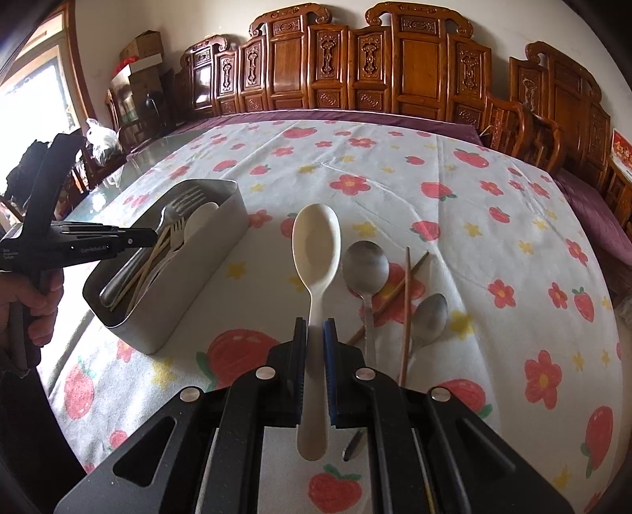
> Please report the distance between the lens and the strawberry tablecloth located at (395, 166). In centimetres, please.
35.5 centimetres
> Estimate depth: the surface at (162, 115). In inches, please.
51.1 inches
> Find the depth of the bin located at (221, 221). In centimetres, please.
23.3 centimetres
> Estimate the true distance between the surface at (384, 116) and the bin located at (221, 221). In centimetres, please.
99.3 centimetres
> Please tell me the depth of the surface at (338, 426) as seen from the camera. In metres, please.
0.067 metres
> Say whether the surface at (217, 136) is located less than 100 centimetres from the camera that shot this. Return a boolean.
true
